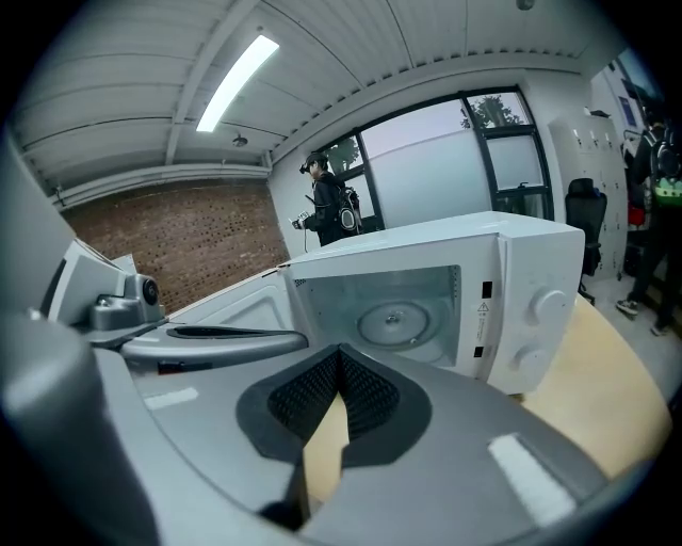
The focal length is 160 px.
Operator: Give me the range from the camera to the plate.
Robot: 1.2ft
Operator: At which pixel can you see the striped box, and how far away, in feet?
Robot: I can't tell, because I don't see any striped box.
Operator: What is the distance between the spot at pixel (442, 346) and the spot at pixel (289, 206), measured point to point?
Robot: 10.4ft
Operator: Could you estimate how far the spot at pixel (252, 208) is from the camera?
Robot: 8.7ft
